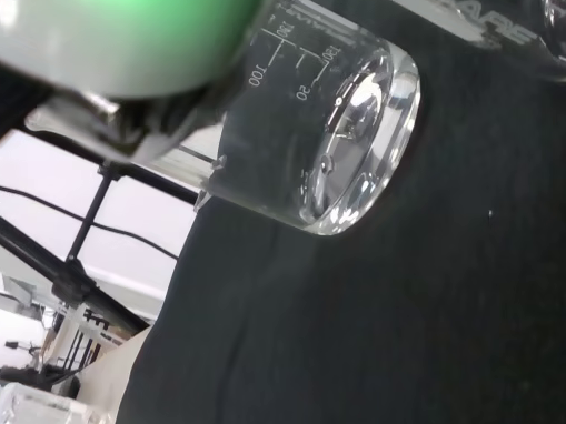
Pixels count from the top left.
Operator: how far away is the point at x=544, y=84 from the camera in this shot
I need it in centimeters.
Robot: 13.4
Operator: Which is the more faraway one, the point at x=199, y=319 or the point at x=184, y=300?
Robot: point at x=184, y=300
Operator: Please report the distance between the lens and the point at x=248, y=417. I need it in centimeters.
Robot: 22.0
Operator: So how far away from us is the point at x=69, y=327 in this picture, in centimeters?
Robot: 322.7
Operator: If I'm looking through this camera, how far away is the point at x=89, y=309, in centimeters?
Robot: 64.6
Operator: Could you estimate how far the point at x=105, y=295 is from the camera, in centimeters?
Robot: 64.9
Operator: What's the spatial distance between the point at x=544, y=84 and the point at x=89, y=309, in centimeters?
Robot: 57.5
